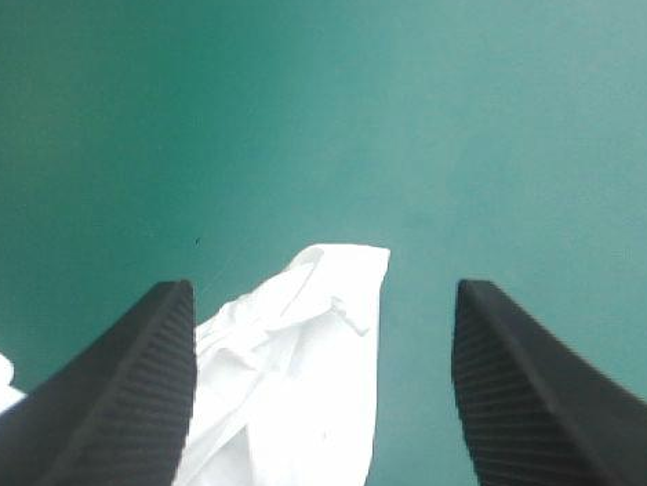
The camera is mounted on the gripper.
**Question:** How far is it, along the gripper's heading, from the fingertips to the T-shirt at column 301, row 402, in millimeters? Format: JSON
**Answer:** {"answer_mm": 147}

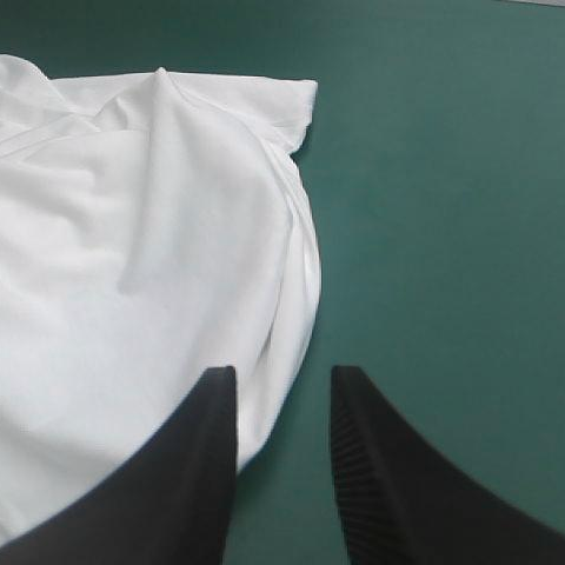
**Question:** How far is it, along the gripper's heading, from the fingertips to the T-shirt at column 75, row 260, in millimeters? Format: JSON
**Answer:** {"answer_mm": 224}

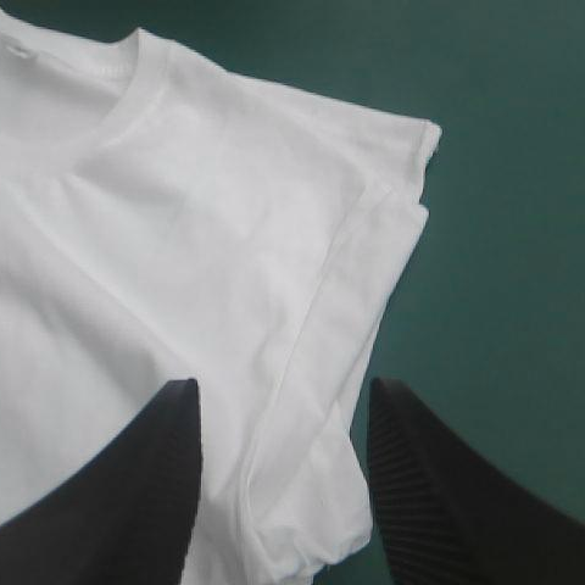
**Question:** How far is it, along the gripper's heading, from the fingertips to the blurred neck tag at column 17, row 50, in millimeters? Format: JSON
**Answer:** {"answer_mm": 333}

